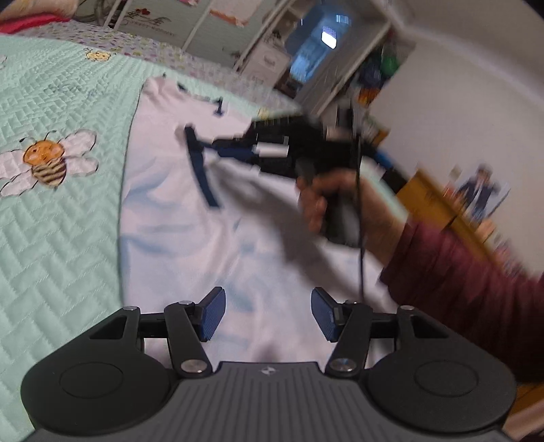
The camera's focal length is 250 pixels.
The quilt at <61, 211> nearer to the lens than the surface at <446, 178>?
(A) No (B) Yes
B
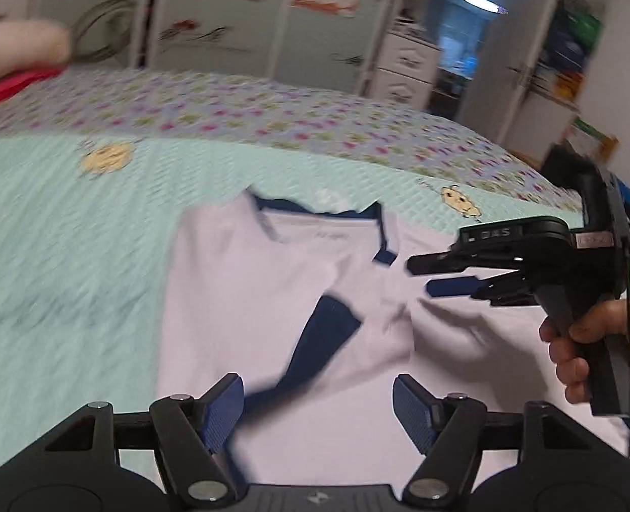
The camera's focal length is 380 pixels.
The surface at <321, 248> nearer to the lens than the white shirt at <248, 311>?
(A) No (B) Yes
A
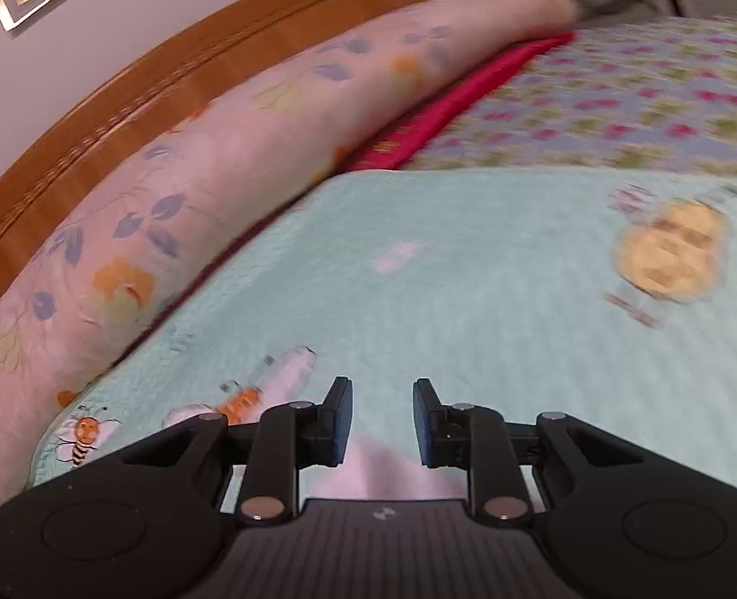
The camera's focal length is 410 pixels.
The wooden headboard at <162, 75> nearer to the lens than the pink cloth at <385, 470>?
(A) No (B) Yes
A
